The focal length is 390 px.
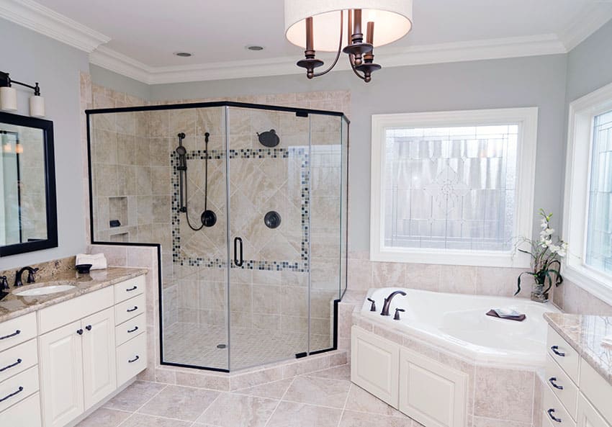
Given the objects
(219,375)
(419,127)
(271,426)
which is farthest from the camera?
(419,127)

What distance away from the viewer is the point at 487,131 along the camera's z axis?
11.6 ft

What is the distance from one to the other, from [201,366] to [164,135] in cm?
208

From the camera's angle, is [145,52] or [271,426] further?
[145,52]

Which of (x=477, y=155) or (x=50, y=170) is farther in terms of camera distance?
(x=477, y=155)

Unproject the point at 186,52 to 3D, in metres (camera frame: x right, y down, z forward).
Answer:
(-1.14, -1.52, 3.65)

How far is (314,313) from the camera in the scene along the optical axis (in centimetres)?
369

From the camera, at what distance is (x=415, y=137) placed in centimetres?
370

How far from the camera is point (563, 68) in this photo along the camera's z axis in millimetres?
3293

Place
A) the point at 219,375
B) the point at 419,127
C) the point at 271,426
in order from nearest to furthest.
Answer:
the point at 271,426
the point at 219,375
the point at 419,127

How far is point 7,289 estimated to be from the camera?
2.47 meters

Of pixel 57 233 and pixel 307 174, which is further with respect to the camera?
pixel 307 174

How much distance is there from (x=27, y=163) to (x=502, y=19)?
3.61 metres

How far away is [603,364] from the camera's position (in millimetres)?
1434

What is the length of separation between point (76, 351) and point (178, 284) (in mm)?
1206

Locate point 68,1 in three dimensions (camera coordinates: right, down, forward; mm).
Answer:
(-1596, -1424, 2592)

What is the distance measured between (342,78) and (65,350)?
3172mm

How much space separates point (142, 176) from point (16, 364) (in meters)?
2.01

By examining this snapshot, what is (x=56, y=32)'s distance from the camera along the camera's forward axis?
2889 mm

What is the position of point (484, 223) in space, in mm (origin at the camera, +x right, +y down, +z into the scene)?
(1667, 94, 3590)

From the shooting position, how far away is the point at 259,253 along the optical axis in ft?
12.9

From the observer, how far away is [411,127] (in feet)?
12.1

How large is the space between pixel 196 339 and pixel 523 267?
307cm
